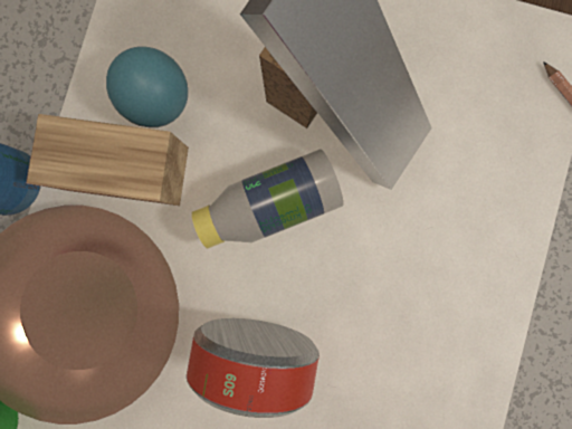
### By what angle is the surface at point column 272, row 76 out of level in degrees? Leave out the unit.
90

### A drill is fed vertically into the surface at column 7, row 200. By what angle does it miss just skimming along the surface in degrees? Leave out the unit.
2

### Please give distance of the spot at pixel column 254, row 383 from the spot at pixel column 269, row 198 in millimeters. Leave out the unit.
114

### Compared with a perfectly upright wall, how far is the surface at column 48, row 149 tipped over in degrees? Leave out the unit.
90

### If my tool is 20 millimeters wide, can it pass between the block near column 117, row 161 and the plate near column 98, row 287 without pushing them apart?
Nope.

